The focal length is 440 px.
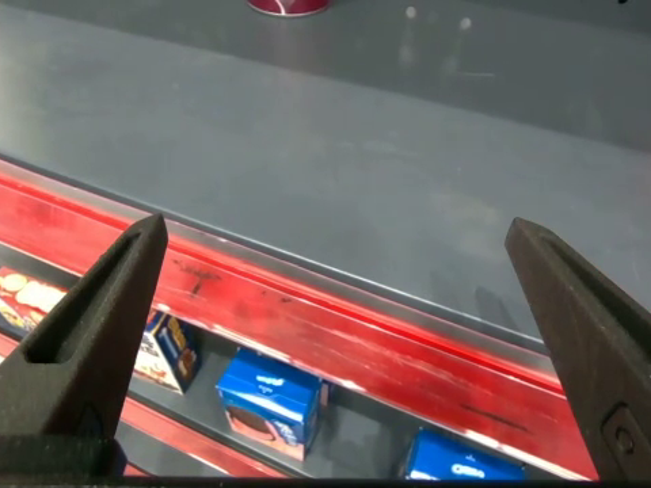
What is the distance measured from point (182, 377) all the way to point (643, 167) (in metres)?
0.51

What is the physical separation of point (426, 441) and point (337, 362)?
270mm

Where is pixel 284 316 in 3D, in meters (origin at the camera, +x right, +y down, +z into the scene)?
(-0.018, 0.031, 0.189)

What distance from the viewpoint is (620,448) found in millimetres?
81

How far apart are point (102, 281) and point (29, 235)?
173mm

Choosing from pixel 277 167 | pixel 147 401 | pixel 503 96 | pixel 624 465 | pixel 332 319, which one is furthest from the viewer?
pixel 147 401

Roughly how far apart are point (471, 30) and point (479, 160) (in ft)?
0.47

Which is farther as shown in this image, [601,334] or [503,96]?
[503,96]

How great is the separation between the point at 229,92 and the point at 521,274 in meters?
0.21

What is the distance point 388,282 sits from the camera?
18.2 centimetres

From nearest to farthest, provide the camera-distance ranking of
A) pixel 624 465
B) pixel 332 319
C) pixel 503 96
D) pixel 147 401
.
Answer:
pixel 624 465
pixel 332 319
pixel 503 96
pixel 147 401

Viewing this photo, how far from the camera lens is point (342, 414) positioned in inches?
21.67

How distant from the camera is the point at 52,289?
21.67 inches

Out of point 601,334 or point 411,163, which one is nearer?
point 601,334

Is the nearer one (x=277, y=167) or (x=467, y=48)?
(x=277, y=167)

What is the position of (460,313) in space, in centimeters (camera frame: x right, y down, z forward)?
(5.2, 2.7, 17.4)

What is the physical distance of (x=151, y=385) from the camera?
1.870ft

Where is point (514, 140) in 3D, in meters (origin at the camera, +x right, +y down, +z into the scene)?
(0.102, -0.056, 0.242)

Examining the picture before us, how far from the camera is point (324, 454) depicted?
523 millimetres

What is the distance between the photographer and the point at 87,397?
0.07 meters

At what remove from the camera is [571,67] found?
0.29 metres

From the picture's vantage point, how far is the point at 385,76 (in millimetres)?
279

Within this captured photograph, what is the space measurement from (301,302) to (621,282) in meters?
0.13
